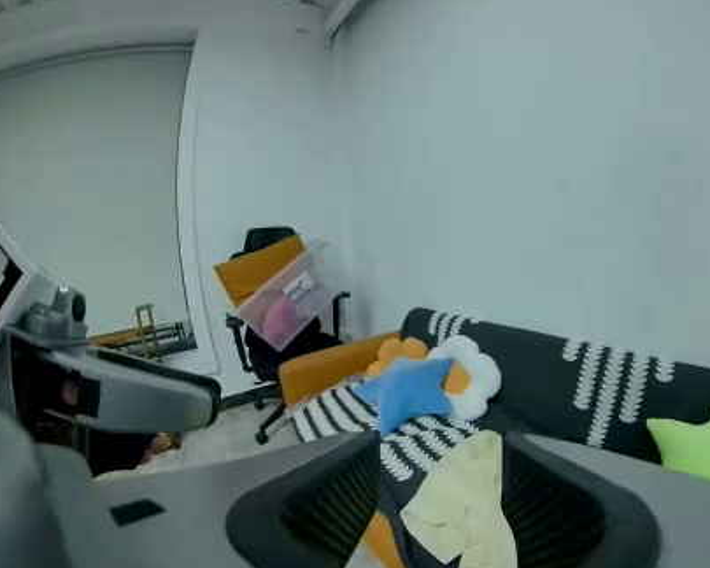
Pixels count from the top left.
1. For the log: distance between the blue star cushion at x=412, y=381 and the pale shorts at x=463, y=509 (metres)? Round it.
It comes to 0.42 m.
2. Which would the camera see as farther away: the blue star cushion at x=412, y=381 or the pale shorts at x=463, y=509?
The blue star cushion, by depth.
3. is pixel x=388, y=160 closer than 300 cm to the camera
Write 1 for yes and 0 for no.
1
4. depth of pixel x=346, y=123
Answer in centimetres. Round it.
Roughly 181 cm from the viewpoint.
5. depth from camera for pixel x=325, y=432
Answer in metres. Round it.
It's 0.82 m away.
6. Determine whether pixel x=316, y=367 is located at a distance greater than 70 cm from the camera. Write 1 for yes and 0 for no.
1
